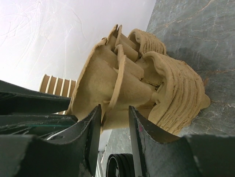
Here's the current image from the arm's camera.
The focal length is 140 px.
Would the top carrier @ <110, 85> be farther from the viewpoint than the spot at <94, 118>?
Yes
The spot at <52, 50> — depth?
18 inches
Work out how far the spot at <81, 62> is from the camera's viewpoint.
19 inches
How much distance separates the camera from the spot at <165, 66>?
7 inches
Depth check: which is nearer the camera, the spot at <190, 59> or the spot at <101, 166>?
The spot at <190, 59>
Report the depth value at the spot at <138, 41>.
10 inches
